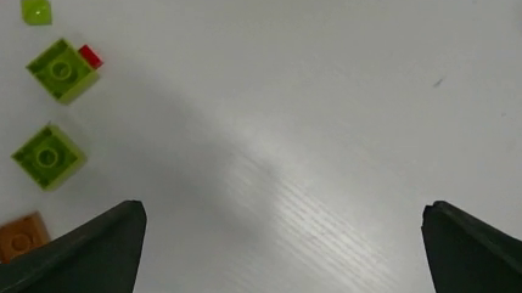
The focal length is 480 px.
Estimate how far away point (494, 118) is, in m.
0.388
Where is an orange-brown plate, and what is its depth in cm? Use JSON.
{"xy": [16, 237], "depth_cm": 32.0}
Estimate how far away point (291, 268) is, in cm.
35.5
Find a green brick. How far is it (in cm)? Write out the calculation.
Position in the image: (61, 69)
Edges: (45, 50), (80, 92)
Apparent span = √((80 − 45)² + (92 − 50)²) = 55 px
True span ≈ 3.6 cm
Depth = focal length × true span / apparent span = 480 × 3.6 / 55 = 31.4 cm
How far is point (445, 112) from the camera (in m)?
0.381
